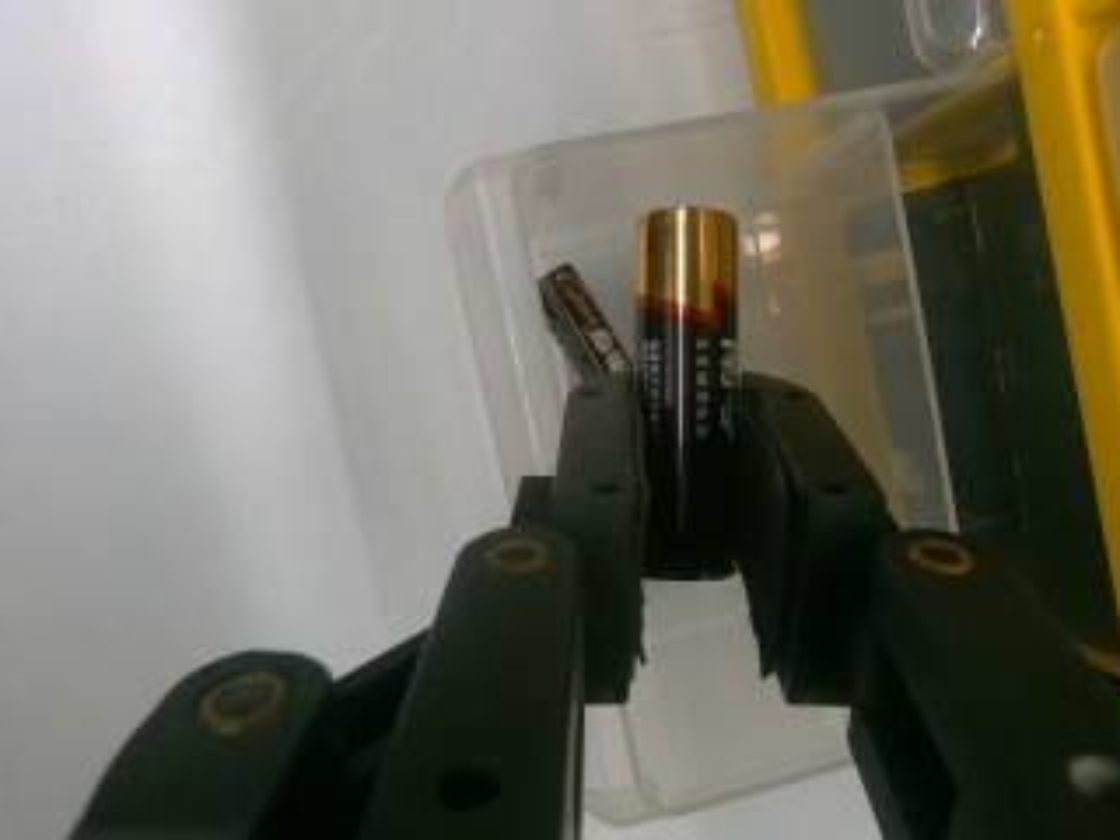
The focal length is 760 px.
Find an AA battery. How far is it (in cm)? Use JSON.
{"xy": [701, 498], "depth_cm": 10.3}
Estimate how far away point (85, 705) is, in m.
0.211
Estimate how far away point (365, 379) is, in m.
0.221
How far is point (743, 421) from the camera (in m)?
0.099
